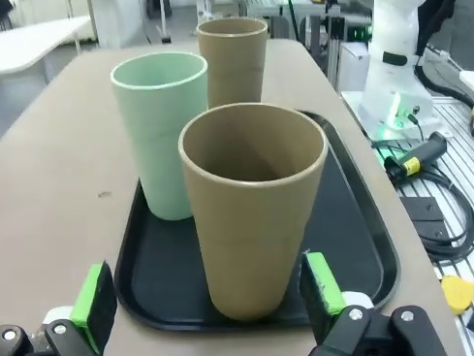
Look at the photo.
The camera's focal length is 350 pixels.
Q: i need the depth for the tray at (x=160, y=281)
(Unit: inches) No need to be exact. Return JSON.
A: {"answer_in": 12}
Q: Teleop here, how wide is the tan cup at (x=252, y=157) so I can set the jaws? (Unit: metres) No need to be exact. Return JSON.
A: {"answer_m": 0.07}
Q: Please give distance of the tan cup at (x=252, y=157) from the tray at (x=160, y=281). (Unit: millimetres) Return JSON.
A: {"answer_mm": 146}
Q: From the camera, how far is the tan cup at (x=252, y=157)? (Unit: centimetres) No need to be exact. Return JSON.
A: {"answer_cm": 25}
